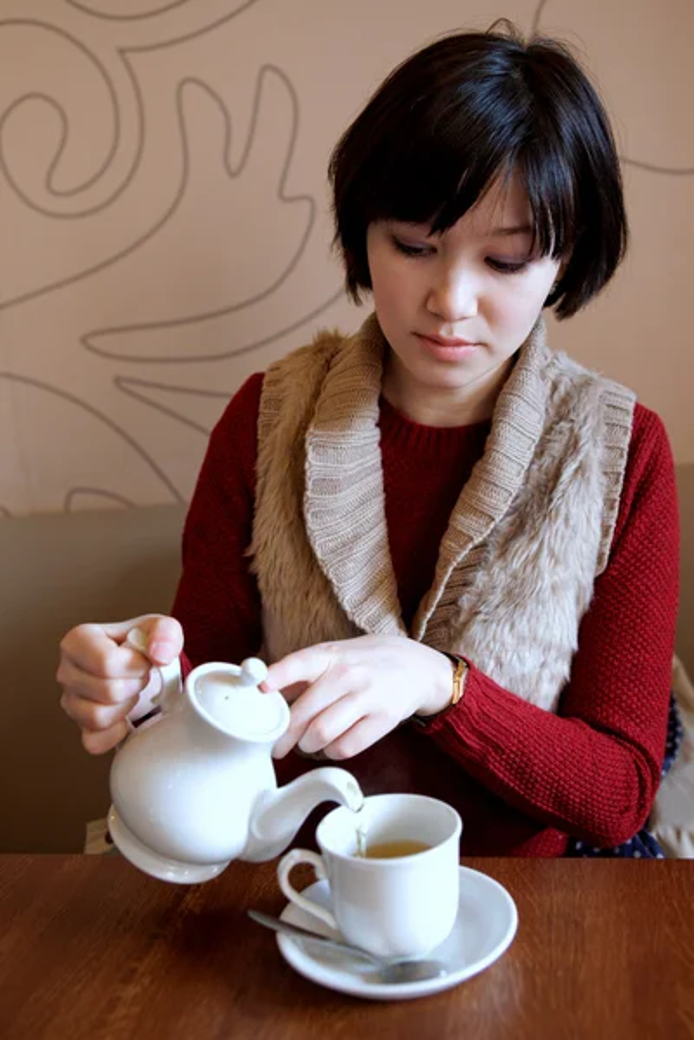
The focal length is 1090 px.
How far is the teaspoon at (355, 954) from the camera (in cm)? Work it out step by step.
Edge pixels: (247, 916), (444, 972)
True span across the line of sight: about 13.2 cm
Span in the image = sqrt((444 - 247)^2 + (972 - 916)^2) = 205 px
Distance from the camera = focal length * true span / span in the image = 1090 * 13.2 / 205 = 70.2 cm
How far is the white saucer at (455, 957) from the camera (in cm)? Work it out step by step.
Edge pixels: (277, 946), (518, 924)
True span across the line of sight: about 16.0 cm
Span in the image = sqrt((518 - 277)^2 + (946 - 924)^2) = 242 px
Distance from the camera = focal length * true span / span in the image = 1090 * 16.0 / 242 = 72.1 cm
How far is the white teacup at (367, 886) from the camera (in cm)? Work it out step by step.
Edge pixels: (277, 876), (460, 876)
True span across the line of sight: about 11.4 cm
Span in the image = 460 - 277 = 183 px
Distance from the camera = focal length * true span / span in the image = 1090 * 11.4 / 183 = 67.9 cm
